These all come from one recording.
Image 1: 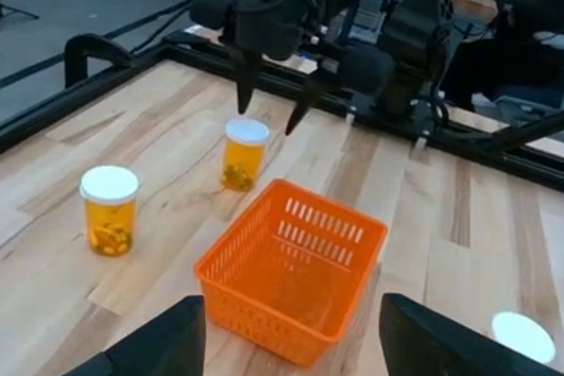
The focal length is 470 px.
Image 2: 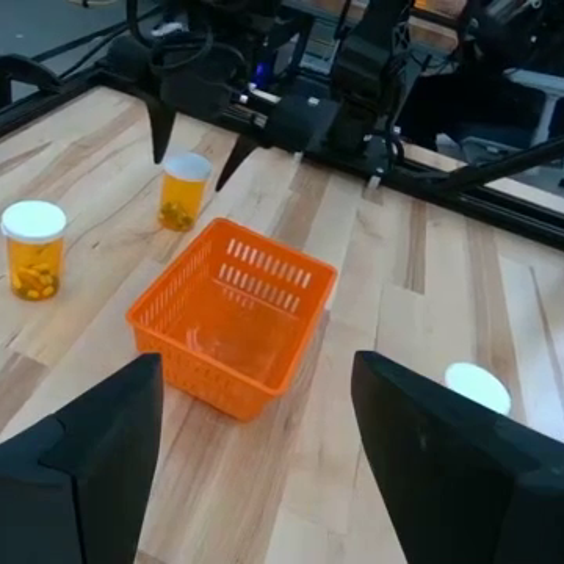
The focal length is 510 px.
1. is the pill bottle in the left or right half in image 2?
Left
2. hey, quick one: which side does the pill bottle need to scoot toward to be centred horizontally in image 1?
Right
